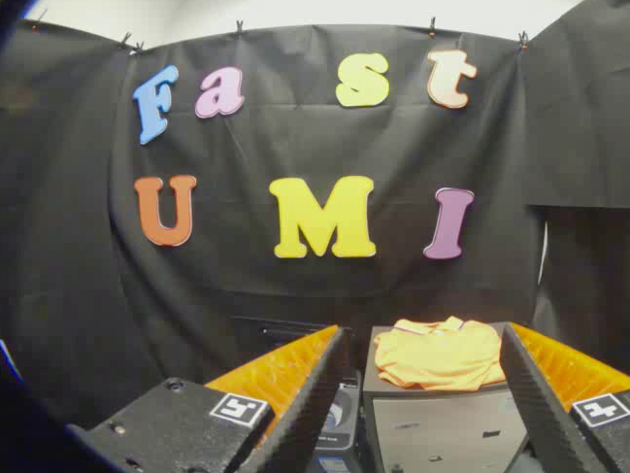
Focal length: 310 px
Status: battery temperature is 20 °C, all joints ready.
Q1. Where along the depth axis is pixel (515, 27), counting from the camera? Tell me briefly.
A1. Close to 82.2 cm.

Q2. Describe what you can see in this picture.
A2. Two gripper fingers with orange pads reach toward a yellow-orange piece of clothing on a grey cabinet, in front of a black curtain with colourful letters spelling "Fast UMI".

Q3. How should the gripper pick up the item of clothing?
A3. Pinch a fold gently and lift slowly.

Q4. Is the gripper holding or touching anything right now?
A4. No, the gripper's fingers are open and nothing is held between them.

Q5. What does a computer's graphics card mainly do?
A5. It processes and produces the images shown on the screen.

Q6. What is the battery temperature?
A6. The battery temperature is 20 °C.

Q7. How much distance lies between pixel (374, 406) and the folded orange garment at (439, 356), point to point? Tell me briefly.
A7. Around 18.4 cm, point to point.

